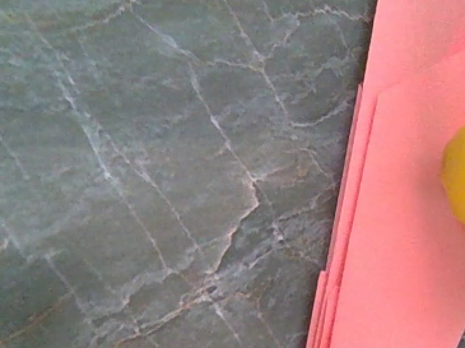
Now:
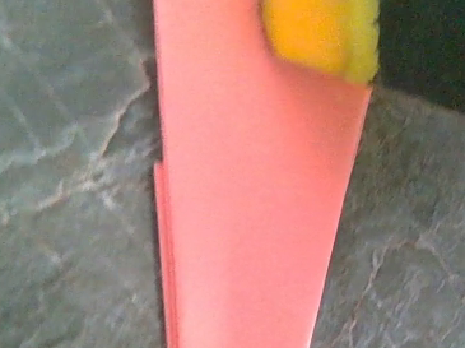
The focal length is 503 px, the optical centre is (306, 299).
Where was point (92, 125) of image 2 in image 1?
[209, 244]
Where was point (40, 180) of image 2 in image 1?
[165, 296]
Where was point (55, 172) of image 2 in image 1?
[178, 288]
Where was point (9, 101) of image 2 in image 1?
[145, 228]
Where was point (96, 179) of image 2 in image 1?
[210, 292]
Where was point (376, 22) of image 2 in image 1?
moved
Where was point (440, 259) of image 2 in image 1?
out of view
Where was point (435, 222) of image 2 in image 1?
out of view
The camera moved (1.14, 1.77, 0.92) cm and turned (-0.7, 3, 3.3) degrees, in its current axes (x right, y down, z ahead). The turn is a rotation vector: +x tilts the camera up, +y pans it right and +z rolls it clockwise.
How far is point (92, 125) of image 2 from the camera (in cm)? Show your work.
Match in image 1: (209, 244)
Lens distortion: small
With the camera's turn undone = (209, 244) rotated by (0.7, -3, -3.3) degrees = (178, 244)
Parallax in y = 244 - 125 = 119 px
Pixels from centre = 244 - 299 = -55 px
Depth = (focal length * move down - pixels from centre * move ahead) / parallax = (503 * 1.77 - (-55) * 0.92) / 119 = (890.31 - (-50.6)) / 119 = 940.91 / 119 = 7.9 cm
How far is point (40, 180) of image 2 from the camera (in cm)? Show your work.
Match in image 1: (165, 296)
Lens distortion: small
With the camera's turn undone = (165, 296) rotated by (0.7, -3, -3.3) degrees = (136, 299)
Parallax in y = 299 - 180 = 119 px
Pixels from centre = 299 - 299 = 0 px
Depth = (focal length * move down - pixels from centre * move ahead) / parallax = (503 * 1.77 - 0 * 0.92) / 119 = (890.31 - 0) / 119 = 890.31 / 119 = 7.5 cm
